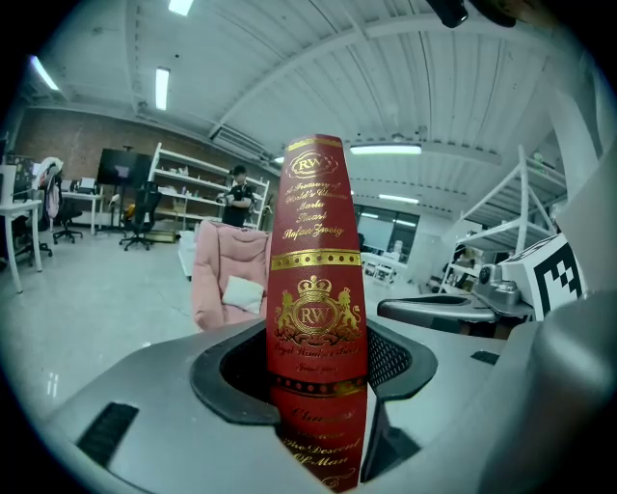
> need distance the red book located at (317, 290) to the point at (247, 162)
4.97 meters.
> Estimate depth: the point at (247, 162).
3.85 meters.
> How far from the camera would you say the point at (447, 238) is?
4.06 meters.
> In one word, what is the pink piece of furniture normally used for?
Sitting
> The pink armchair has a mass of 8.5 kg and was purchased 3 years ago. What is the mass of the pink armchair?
8.5 kg
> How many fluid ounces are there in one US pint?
There are 16 US fluid ounces in one US pint.
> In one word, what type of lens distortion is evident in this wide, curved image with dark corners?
Fisheye
> Checking: how far is the red book located at (317, 290) from my camera right now?
0.08 meters.
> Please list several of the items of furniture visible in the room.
Armchair, desks, office chairs, shelves
